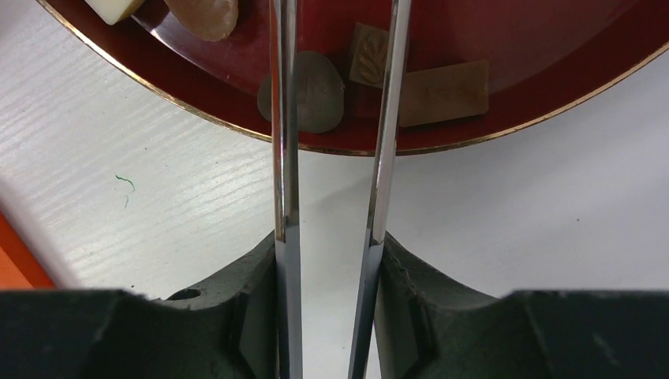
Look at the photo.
Input: Relative to the TCP, is the red plate at column 563, row 46 off to the right?
Output: yes
Input: What's the depth to the red plate at column 563, row 46 in mm? No need to be exact.
Output: 140 millimeters
